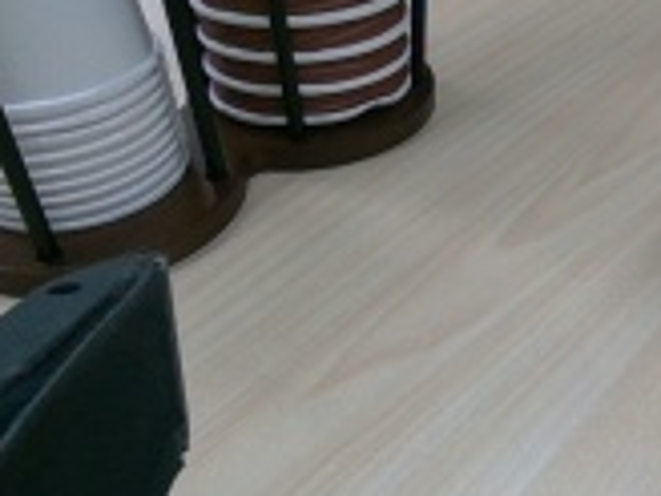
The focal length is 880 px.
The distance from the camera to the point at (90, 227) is 0.318 m.
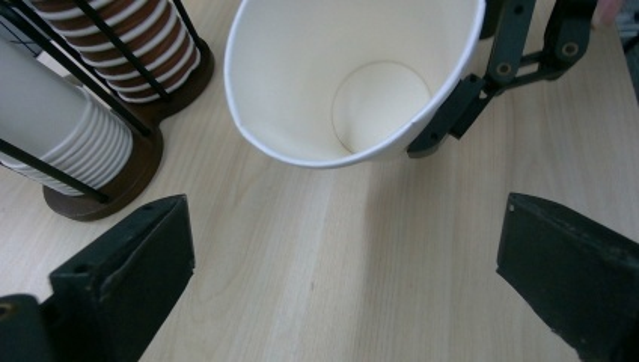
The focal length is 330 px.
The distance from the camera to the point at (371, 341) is 0.179 m.
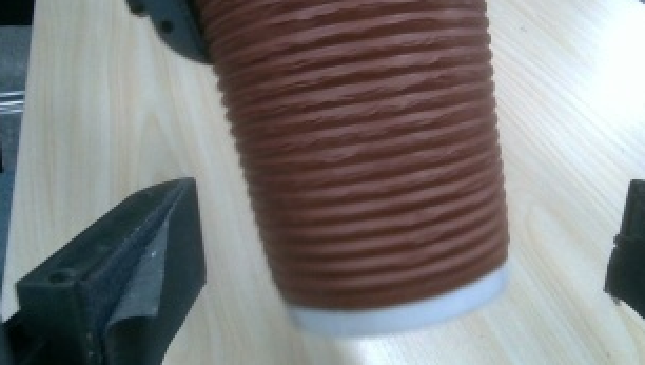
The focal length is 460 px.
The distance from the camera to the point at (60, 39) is 0.325 m.
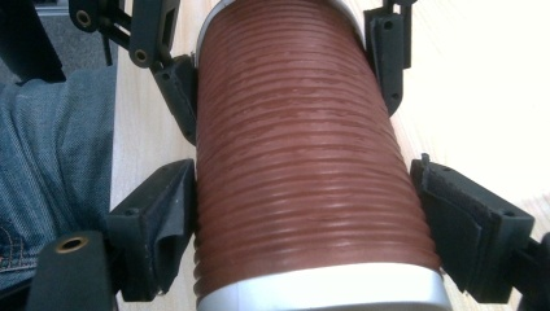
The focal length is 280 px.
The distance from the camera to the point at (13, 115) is 0.233 m.
